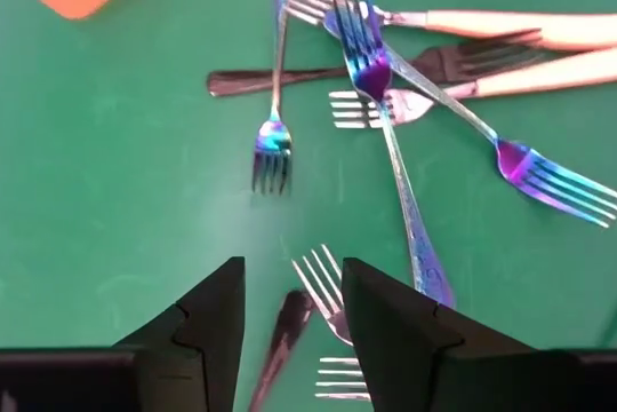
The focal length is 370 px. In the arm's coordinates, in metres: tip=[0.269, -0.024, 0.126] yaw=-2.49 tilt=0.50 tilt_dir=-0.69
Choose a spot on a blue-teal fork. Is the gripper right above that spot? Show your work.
Blue-teal fork: pixel (363, 50)
Going straight down, the gripper lands at: (301, 267)
Offset right in the image: about 0.042 m
Offset up in the image: about 0.136 m
Image right, in the arm's axes = (cos(yaw), sin(yaw)) = (cos(-2.49), sin(-2.49)) = (-0.795, -0.606)
Image up, in the arm's axes = (-sin(yaw), cos(yaw)) = (0.606, -0.795)
Move = offset right * image right + offset up * image up = 0.042 * (-0.795, -0.606) + 0.136 * (0.606, -0.795) = (0.049, -0.134) m
Goal = tip + move = (0.269, -0.024) + (0.049, -0.134) = (0.318, -0.158) m
Distance to move = sqrt(0.049^2 + (-0.134)^2) = 0.143 m
Lined up (within 0.02 m)? 0.143 >= 0.02, so no
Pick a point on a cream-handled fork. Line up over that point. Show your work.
Cream-handled fork: pixel (587, 69)
Going straight down, the gripper lands at: (301, 267)
Offset right in the image: about 0.175 m
Offset up in the image: about 0.118 m
Image right, in the arm's axes = (cos(yaw), sin(yaw)) = (cos(-2.49), sin(-2.49)) = (-0.795, -0.606)
Image up, in the arm's axes = (-sin(yaw), cos(yaw)) = (0.606, -0.795)
Move = offset right * image right + offset up * image up = 0.175 * (-0.795, -0.606) + 0.118 * (0.606, -0.795) = (-0.068, -0.200) m
Goal = tip + move = (0.269, -0.024) + (-0.068, -0.200) = (0.201, -0.224) m
Distance to move = sqrt((-0.068)^2 + (-0.200)^2) = 0.211 m
Lined up before moving (within 0.02 m)? 0.211 >= 0.02, so no
